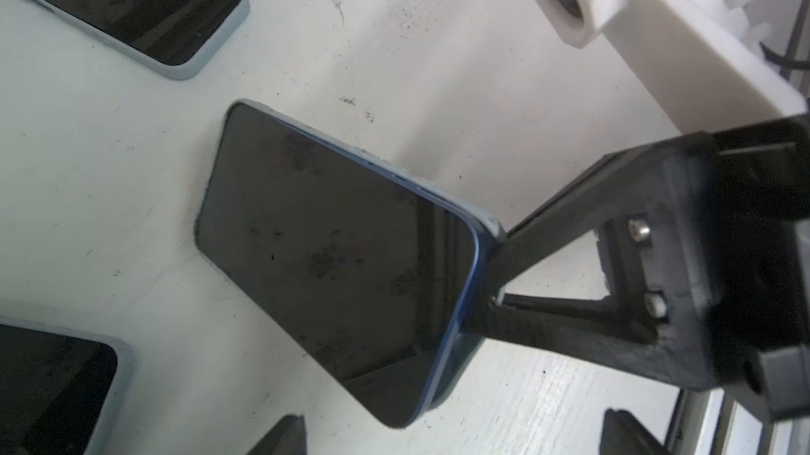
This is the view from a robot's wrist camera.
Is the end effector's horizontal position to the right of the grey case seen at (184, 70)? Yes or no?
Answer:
yes
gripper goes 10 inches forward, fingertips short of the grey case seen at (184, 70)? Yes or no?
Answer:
no
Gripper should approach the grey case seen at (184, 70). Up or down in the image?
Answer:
up
